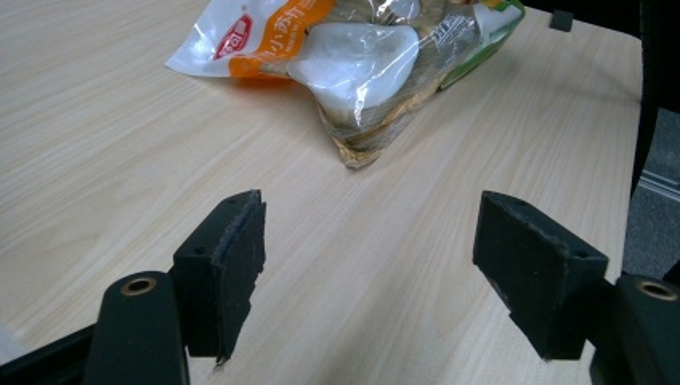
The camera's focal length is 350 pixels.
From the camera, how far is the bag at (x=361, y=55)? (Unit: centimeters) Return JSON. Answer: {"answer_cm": 22.6}
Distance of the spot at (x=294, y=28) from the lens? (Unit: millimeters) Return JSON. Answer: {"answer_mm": 260}
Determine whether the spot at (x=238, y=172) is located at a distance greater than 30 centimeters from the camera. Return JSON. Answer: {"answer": false}
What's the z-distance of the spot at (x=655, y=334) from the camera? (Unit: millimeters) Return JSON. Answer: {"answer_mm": 53}
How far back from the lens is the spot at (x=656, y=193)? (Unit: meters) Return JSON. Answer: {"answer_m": 1.006}
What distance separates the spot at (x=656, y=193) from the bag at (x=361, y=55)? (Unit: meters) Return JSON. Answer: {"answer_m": 1.201}
